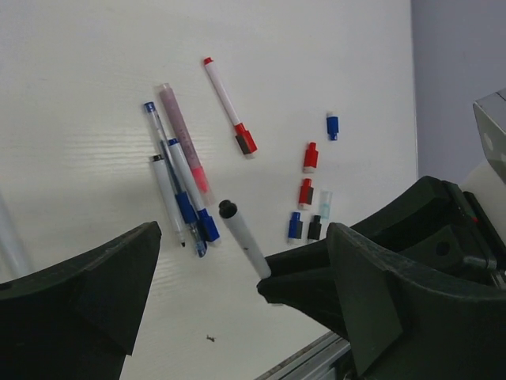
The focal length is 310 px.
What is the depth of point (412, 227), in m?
0.173
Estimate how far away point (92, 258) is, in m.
0.098
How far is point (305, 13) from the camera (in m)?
0.406
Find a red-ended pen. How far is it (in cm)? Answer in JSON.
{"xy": [245, 140], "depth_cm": 32.9}
